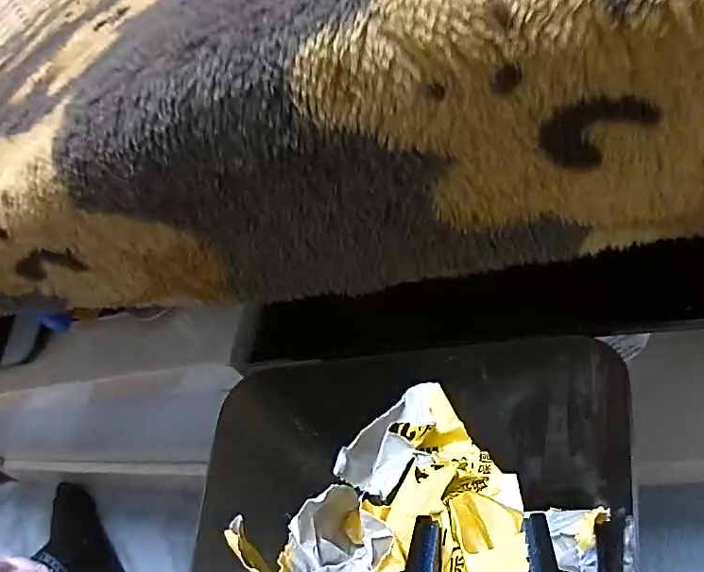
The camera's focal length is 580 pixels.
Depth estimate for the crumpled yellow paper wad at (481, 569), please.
104 mm.
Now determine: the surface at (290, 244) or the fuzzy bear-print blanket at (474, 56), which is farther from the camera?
The surface at (290, 244).
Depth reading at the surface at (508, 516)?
110 mm.
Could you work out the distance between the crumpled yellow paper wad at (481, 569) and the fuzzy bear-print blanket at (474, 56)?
107 mm.
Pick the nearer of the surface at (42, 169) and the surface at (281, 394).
The surface at (42, 169).
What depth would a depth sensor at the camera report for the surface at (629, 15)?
100 mm.
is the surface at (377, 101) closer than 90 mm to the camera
No.
